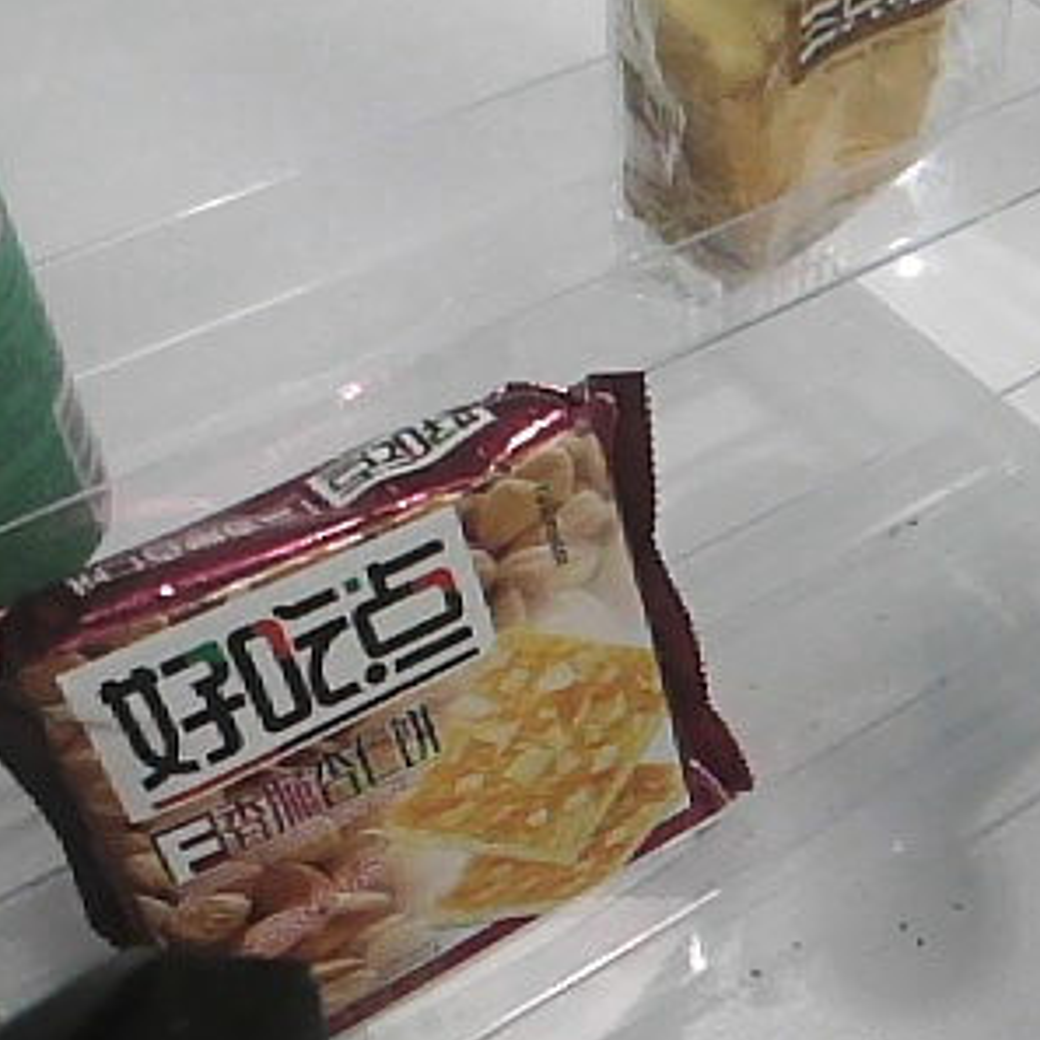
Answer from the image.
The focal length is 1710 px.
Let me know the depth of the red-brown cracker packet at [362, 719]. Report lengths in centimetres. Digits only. 34.4
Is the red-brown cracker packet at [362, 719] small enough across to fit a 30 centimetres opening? Yes.
